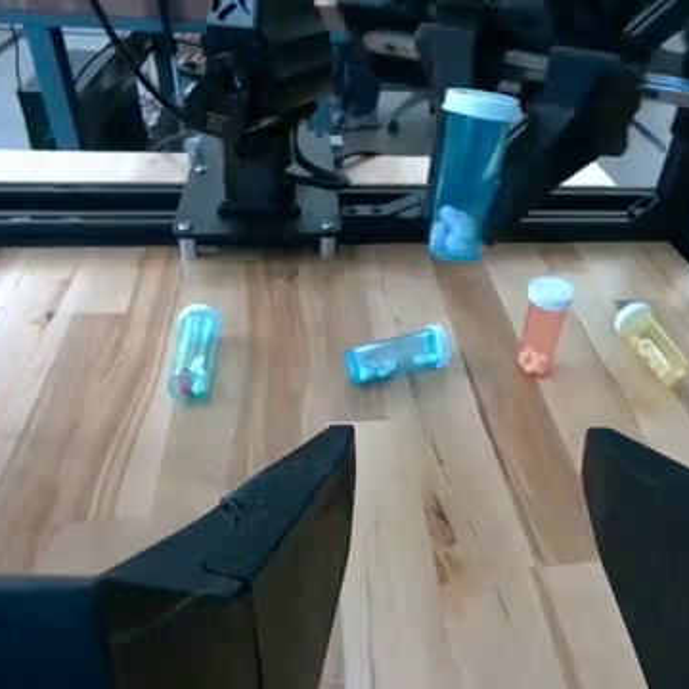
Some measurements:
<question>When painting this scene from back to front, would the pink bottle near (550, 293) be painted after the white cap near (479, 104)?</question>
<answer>no</answer>
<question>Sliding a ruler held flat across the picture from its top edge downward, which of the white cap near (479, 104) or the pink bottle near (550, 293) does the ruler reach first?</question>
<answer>the white cap</answer>
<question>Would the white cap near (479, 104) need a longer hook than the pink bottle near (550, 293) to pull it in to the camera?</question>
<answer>no</answer>
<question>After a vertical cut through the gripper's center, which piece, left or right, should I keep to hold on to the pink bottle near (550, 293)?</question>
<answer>right</answer>
